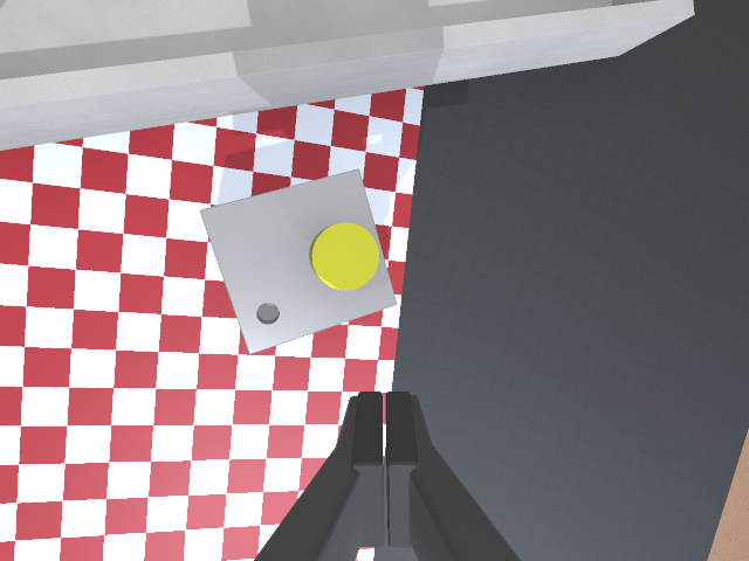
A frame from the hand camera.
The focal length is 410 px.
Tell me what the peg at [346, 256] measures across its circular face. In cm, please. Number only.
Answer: 2.8
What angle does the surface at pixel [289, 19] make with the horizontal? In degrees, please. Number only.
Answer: 0
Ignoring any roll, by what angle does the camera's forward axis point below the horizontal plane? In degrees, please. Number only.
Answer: 75
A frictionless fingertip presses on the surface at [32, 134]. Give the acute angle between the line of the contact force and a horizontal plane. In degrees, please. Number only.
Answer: 0
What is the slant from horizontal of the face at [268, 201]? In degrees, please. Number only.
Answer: 0
